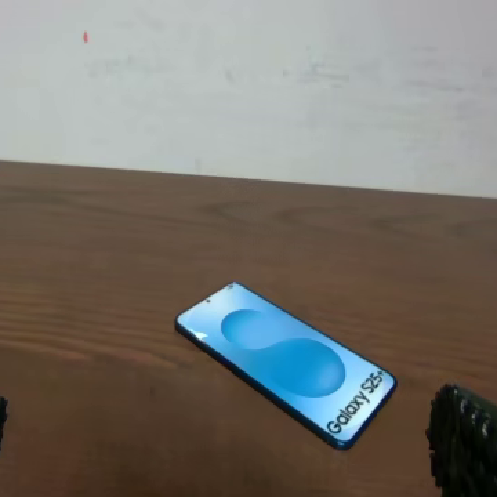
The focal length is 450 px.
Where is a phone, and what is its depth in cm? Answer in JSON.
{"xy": [329, 387], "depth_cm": 30.4}
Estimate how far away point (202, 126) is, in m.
0.57
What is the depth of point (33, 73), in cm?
53.9
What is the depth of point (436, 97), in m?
0.55
